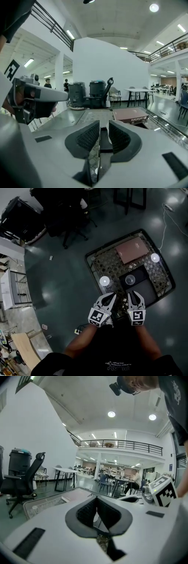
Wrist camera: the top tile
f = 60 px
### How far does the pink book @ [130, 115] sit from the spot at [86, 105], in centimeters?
106.5 cm

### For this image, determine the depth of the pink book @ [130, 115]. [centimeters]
31.3 cm

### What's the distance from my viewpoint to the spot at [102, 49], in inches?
86.5 in

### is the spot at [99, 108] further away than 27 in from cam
yes

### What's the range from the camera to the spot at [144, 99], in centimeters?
212.3 cm

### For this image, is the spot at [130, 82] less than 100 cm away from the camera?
no

